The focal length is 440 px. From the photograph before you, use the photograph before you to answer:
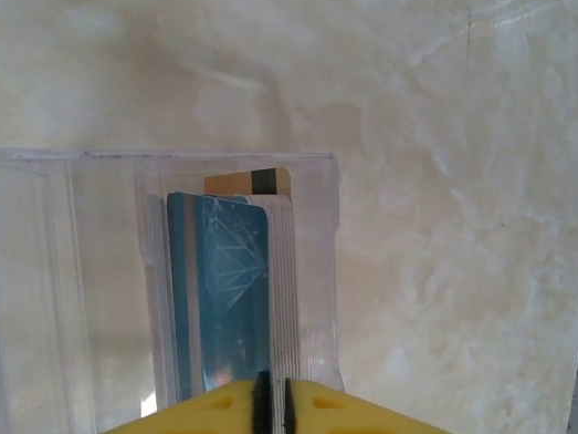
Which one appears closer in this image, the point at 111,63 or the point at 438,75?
the point at 111,63

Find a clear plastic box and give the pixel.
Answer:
[30, 299]

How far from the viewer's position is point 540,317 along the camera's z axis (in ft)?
0.960

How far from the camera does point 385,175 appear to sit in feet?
0.705

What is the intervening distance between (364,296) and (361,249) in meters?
0.023

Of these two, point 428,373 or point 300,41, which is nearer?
point 300,41

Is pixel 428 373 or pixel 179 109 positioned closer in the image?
pixel 179 109

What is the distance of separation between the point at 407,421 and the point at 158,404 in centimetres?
11.9

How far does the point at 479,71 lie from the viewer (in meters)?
0.249

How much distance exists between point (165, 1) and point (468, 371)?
0.245m

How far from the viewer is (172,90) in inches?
6.27

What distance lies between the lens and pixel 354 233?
0.677ft

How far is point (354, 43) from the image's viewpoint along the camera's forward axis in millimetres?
202

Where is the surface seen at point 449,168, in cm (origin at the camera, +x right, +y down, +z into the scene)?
(8.6, -2.6, 23.9)

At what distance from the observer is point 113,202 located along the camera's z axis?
149 mm

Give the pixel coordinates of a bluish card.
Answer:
[229,287]

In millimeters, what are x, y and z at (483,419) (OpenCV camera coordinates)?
(120, 124, 265)

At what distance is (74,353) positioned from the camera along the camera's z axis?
0.144 m

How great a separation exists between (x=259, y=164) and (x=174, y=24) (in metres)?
0.060
